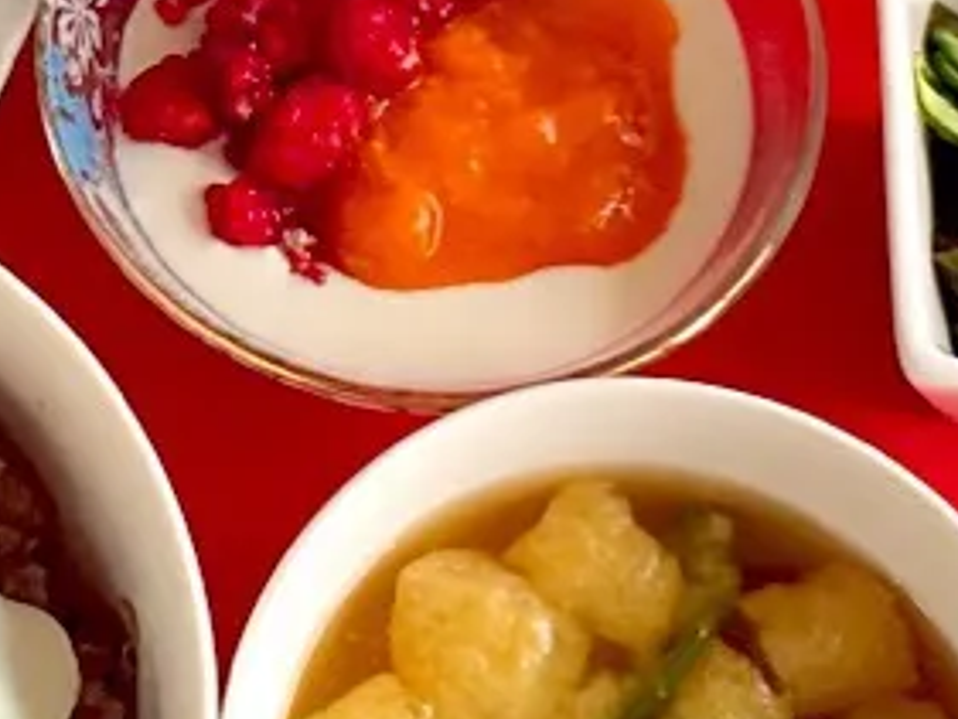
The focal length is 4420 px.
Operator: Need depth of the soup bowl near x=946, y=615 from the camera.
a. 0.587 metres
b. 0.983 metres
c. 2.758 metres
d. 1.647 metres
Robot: a.
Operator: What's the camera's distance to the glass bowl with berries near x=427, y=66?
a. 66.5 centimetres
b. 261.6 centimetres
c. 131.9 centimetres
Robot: a.
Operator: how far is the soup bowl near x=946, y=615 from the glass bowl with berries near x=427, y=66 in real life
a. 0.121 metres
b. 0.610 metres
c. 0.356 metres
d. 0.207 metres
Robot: a.
